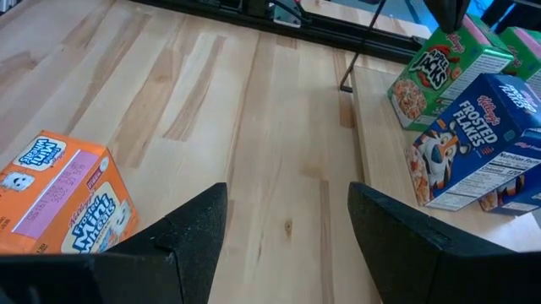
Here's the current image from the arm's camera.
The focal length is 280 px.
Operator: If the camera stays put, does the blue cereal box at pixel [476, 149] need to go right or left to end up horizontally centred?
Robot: left
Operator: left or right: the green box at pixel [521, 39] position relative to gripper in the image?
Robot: right
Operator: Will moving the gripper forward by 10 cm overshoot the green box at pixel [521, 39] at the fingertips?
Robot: no
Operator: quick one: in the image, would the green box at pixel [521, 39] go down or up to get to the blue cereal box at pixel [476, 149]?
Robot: down
